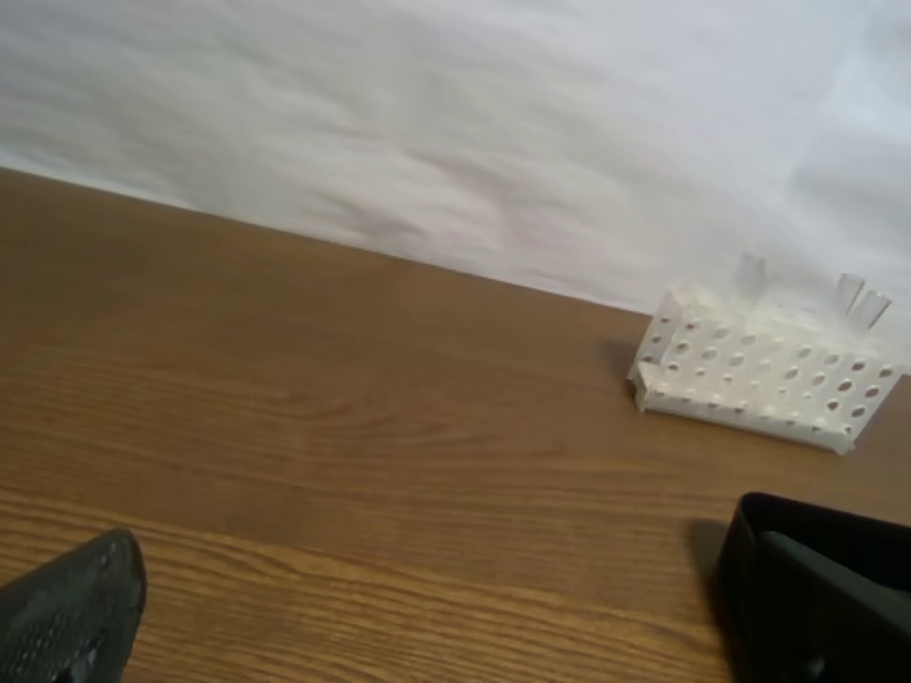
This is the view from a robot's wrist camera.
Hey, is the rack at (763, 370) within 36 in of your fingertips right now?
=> yep
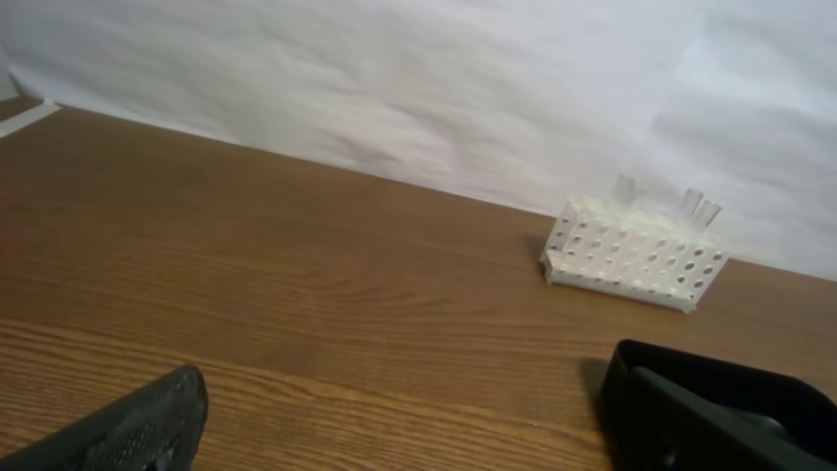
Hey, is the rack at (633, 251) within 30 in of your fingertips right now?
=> yep
